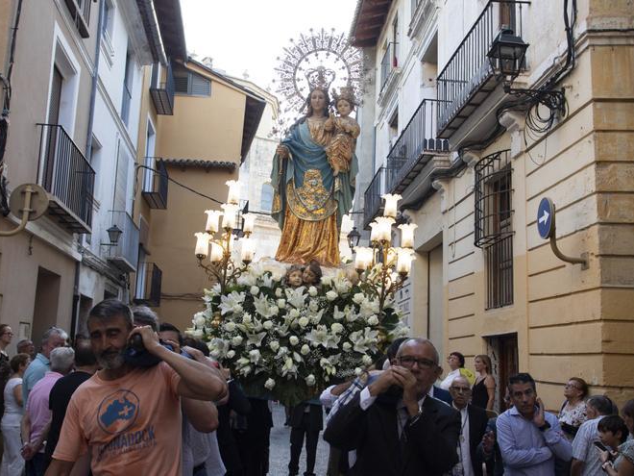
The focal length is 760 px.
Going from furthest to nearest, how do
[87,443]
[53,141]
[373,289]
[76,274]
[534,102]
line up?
[76,274]
[53,141]
[534,102]
[373,289]
[87,443]

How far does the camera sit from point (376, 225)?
654cm

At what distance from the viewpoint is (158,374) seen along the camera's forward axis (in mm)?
2913

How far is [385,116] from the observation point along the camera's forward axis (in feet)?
65.9

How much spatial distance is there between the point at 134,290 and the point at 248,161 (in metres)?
24.0

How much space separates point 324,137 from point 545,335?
11.3 feet

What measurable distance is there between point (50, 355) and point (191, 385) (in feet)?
9.94

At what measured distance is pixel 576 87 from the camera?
809 cm

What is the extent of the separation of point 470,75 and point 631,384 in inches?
213

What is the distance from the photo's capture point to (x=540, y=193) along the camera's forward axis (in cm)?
897

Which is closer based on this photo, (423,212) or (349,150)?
(349,150)

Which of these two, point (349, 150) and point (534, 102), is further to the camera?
point (534, 102)

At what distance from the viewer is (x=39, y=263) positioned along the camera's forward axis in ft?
34.9

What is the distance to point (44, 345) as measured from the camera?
6018 mm

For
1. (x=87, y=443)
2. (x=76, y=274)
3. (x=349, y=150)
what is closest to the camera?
(x=87, y=443)

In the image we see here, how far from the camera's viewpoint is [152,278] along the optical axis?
2007 cm

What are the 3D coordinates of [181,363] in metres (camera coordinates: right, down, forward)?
(-0.49, 0.45, 2.74)

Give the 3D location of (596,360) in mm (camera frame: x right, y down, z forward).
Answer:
(2686, 1174, 7356)

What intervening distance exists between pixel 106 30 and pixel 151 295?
7.78 m

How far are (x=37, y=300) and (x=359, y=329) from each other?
778 cm

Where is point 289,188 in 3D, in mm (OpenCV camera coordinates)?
(-271, -484, 7559)

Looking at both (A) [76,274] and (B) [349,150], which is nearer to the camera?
(B) [349,150]

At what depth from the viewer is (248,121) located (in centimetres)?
2541
